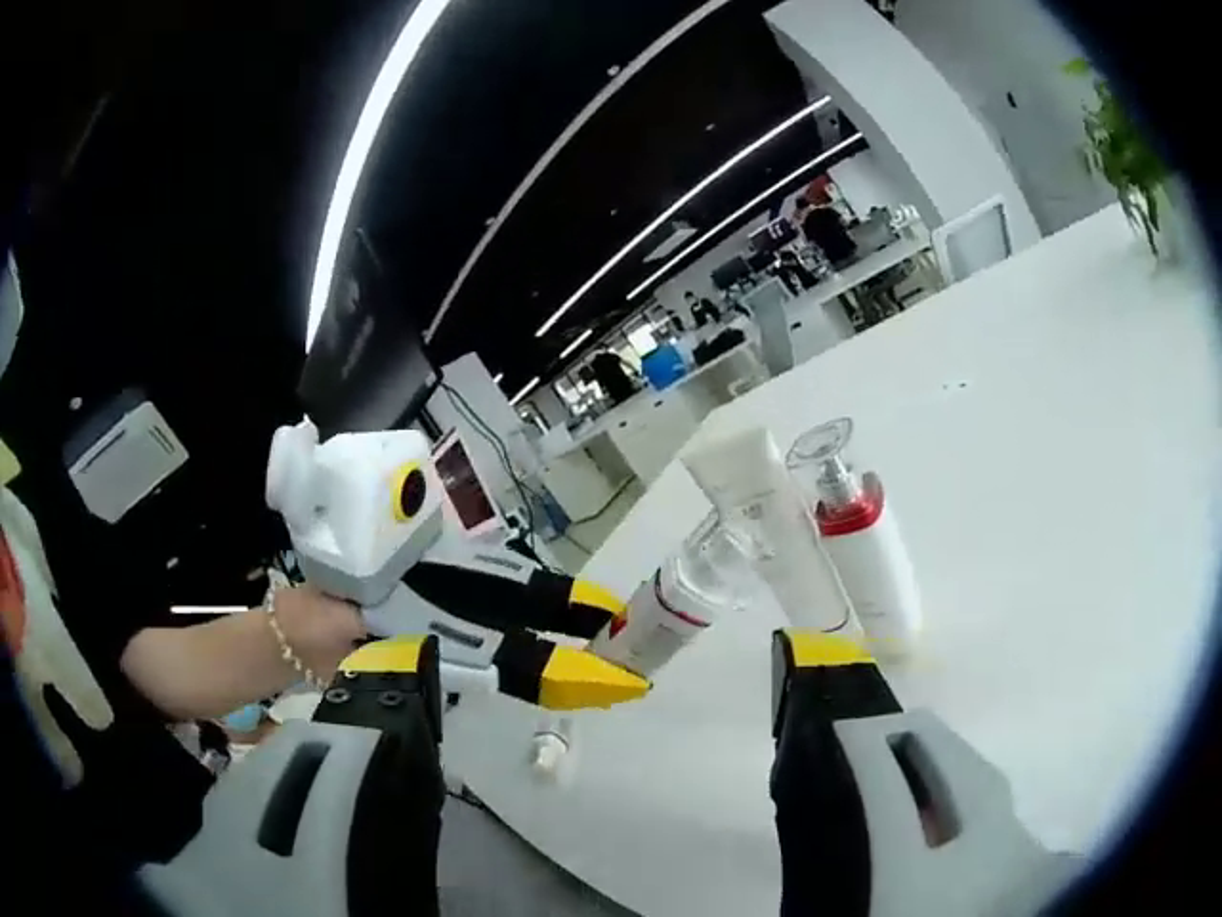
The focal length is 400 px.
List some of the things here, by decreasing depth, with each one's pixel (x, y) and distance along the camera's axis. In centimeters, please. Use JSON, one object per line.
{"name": "large black monitor", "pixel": [734, 270], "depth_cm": 491.3}
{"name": "large black monitor", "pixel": [778, 234], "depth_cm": 425.0}
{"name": "white office desk", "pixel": [640, 436], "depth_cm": 313.3}
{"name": "white office desk", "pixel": [841, 281], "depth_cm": 214.2}
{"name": "large black monitor", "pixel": [367, 365], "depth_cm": 69.4}
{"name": "small white bottle", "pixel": [552, 751], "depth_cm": 31.0}
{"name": "small white bottle", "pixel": [860, 533], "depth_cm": 17.5}
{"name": "small white bottle", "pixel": [690, 589], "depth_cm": 15.2}

